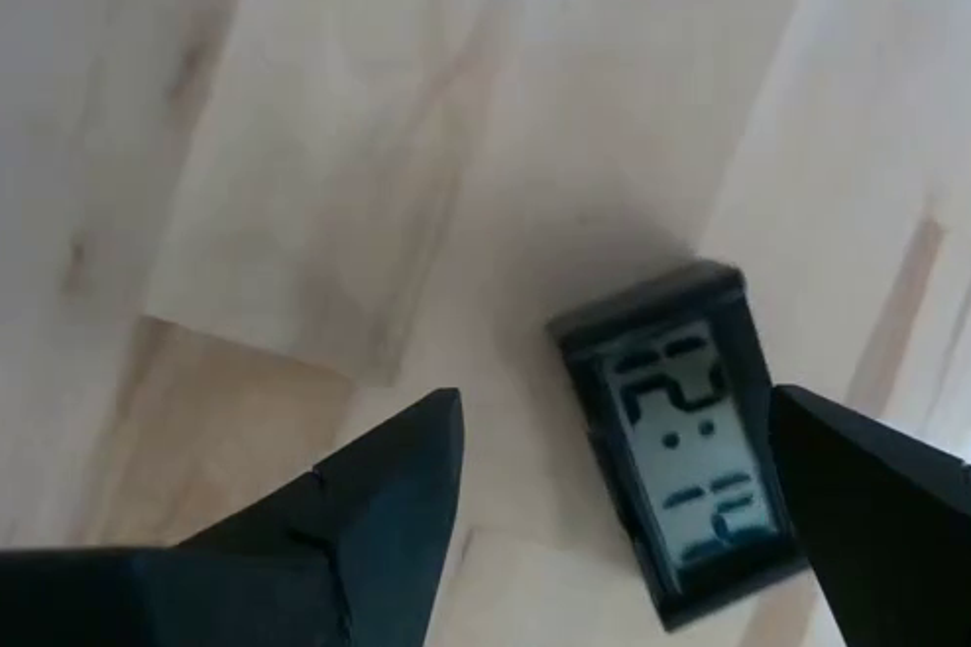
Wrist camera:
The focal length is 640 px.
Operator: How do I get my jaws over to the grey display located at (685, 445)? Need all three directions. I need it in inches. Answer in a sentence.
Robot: The arm brings its fingertips to the grey display located at (685, 445) by translating the gripper 0.4 in to the right, 0.4 in down and 0.1 in forward.
